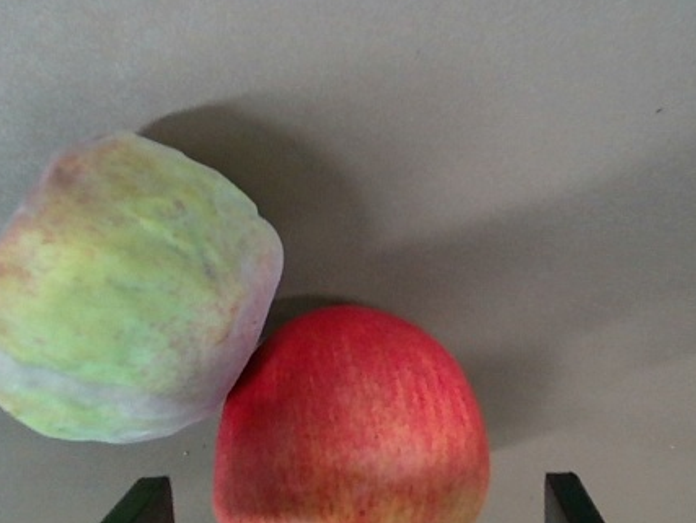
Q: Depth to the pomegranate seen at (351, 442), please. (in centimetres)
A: around 15.0 cm
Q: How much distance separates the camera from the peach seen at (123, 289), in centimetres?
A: around 14.1 cm
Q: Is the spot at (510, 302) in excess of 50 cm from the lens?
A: no
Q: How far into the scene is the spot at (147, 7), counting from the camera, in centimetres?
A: around 17.2 cm
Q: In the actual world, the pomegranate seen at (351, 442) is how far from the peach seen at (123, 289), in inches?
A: around 2.4 in
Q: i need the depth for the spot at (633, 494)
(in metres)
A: around 0.224 m
